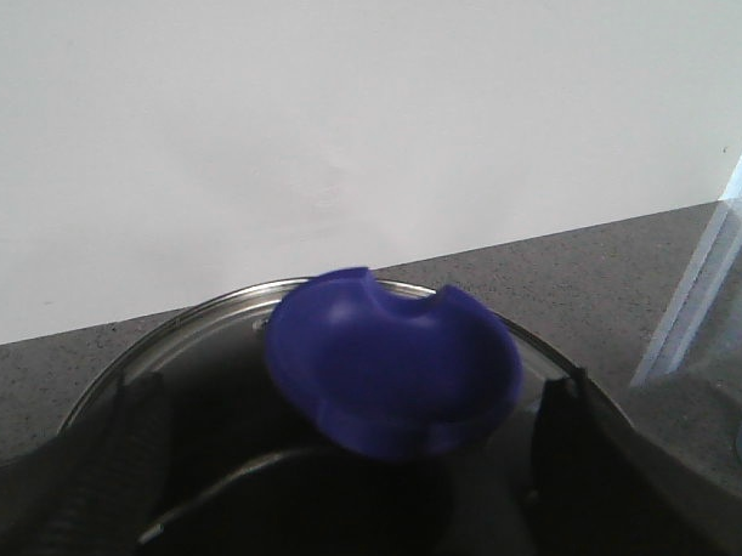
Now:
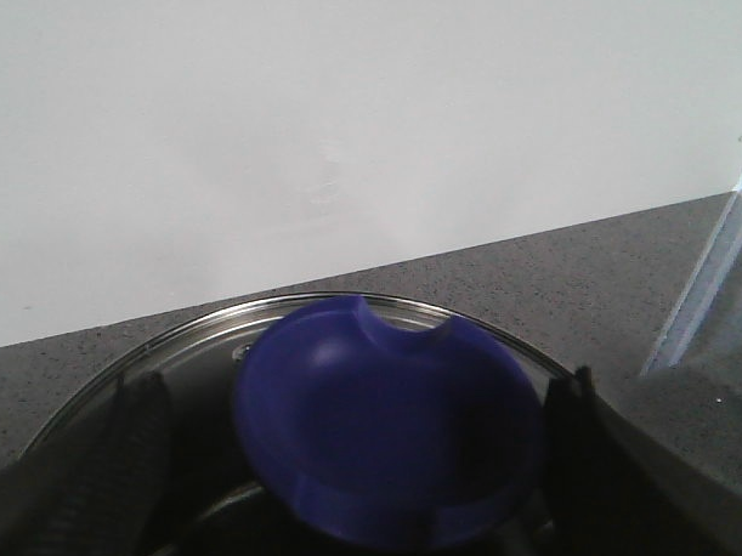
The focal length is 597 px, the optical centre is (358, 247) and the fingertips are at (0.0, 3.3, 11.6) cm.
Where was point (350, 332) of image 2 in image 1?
[358, 297]
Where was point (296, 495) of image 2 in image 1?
[319, 414]
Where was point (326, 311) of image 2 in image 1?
[338, 279]
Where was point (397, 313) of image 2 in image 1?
[398, 289]
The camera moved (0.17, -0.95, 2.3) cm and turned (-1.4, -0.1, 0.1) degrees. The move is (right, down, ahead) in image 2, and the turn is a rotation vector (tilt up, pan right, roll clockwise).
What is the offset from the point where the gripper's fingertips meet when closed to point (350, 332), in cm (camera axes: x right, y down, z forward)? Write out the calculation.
Match in image 1: (358, 297)
Lens distortion: small
Corrected for the turn = (358, 297) rotated by (1.4, 0.1, -0.1) degrees = (359, 282)
Parallax in y = 282 - 332 = -50 px
Pixels from centre = 282 - 247 = 35 px
Depth = (focal length * move down - pixels from centre * move ahead) / parallax = (597 * (-0.95) - 35 * 2.3) / (-50) = (-567.15 - 80.5) / (-50) = -647.65 / (-50) = 13.0 cm
Right of the camera = (x - centre x) * depth / focal length = (350 - 358) * 13.0 / 597 = -0.2 cm
Down from the camera = (y - centre y) * depth / focal length = (332 - 247) * 13.0 / 597 = 1.9 cm
Offset = (right, down, depth) - fingertips = (-0.2, 1.9, 13.0) - (0.0, 3.3, 11.6) = (-0.2, -1.4, 1.4) cm
Would closing now pinch that exact spot? no
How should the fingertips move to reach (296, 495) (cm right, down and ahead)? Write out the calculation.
Match in image 1: (319, 414)
Lens distortion: small
Corrected for the turn = (319, 414) rotated by (1.4, 0.1, -0.1) degrees = (321, 398)
Parallax in y = 398 - 495 = -97 px
Pixels from centre = 398 - 247 = 151 px
Depth = (focal length * move down - pixels from centre * move ahead) / parallax = (597 * (-0.95) - 151 * 2.3) / (-97) = (-567.15 - 347.3) / (-97) = -914.45 / (-97) = 9.4 cm
Right of the camera = (x - centre x) * depth / focal length = (296 - 358) * 9.4 / 597 = -1.0 cm
Down from the camera = (y - centre y) * depth / focal length = (495 - 247) * 9.4 / 597 = 3.9 cm
Offset = (right, down, depth) - fingertips = (-1.0, 3.9, 9.4) - (0.0, 3.3, 11.6) = (-1.0, 0.6, -2.2) cm
Would closing now pinch that exact spot? yes
